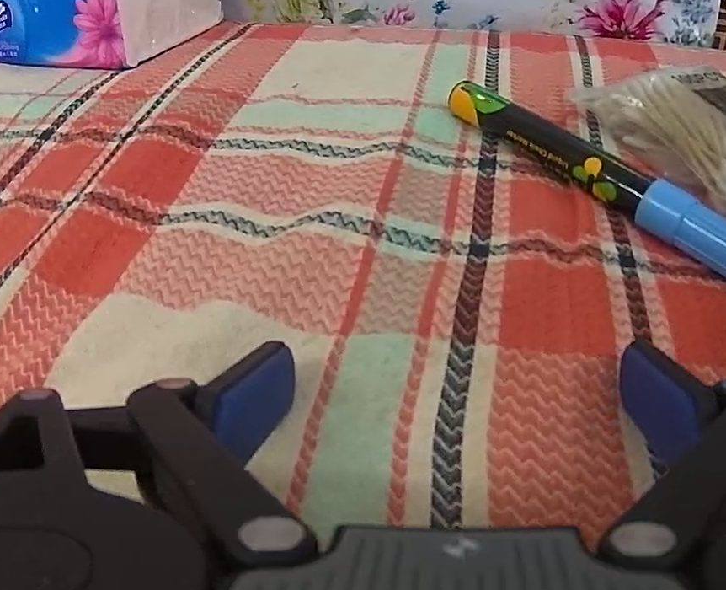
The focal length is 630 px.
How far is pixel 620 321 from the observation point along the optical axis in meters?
0.166

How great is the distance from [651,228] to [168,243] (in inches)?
6.35

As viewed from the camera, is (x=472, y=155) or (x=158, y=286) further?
(x=472, y=155)

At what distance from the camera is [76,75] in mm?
317

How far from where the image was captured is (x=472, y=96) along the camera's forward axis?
0.244 metres

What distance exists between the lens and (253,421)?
12.2cm

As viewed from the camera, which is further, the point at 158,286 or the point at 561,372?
the point at 158,286

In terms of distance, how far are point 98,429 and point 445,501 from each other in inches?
2.93

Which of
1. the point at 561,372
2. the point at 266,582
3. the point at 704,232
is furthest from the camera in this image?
the point at 704,232

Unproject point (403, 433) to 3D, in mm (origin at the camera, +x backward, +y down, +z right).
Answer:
(-145, 33, 9)

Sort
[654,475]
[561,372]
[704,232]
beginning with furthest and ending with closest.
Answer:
[704,232] → [561,372] → [654,475]

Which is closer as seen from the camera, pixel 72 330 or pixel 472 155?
pixel 72 330

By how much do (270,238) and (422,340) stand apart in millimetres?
65

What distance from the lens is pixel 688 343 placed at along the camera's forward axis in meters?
0.159

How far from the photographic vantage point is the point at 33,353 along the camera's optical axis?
0.166m

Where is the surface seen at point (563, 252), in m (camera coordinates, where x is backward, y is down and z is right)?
(-0.189, -0.013, 0.063)

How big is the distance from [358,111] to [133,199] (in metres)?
0.103

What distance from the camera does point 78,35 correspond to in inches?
12.18

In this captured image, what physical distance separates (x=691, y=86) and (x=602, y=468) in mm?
168

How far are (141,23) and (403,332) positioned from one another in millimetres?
254

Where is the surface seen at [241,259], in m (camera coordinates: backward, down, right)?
(-0.194, -0.011, -0.038)

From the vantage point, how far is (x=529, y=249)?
19.0 centimetres

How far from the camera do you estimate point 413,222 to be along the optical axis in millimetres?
203
